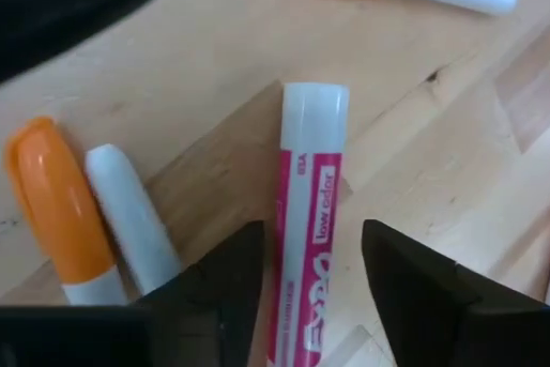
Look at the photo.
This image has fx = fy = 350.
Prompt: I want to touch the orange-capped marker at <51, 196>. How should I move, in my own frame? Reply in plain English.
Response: The fingertips need to go 0.059 meters left, 0.027 meters up and 0.030 meters back.

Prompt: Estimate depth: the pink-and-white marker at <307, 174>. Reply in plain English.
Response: That's 0.083 meters.

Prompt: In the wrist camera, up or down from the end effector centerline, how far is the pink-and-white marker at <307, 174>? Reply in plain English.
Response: Just 0.028 meters up.

